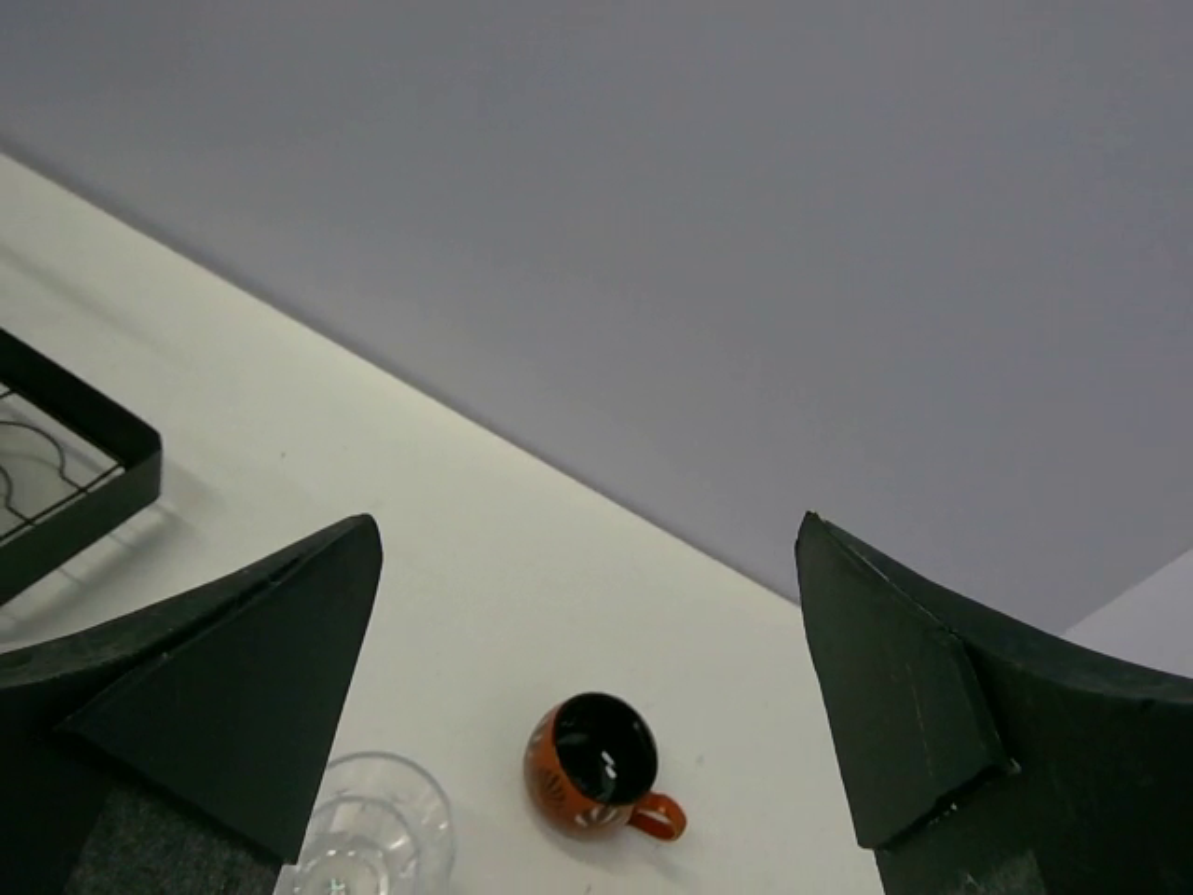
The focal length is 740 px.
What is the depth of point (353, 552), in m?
0.136
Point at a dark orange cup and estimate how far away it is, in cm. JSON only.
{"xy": [589, 765], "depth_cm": 48.9}
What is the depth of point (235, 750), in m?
0.095
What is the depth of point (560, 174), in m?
0.546
